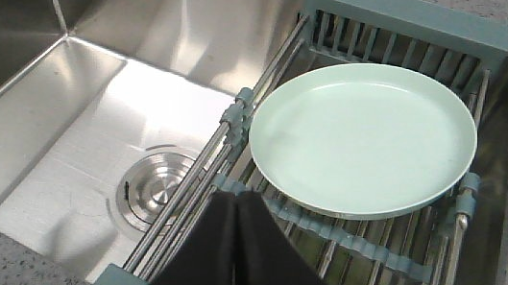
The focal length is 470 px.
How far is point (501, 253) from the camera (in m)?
0.30
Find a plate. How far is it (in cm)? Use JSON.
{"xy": [363, 137], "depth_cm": 41.9}
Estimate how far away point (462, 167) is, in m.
0.35
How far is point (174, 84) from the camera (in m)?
0.66
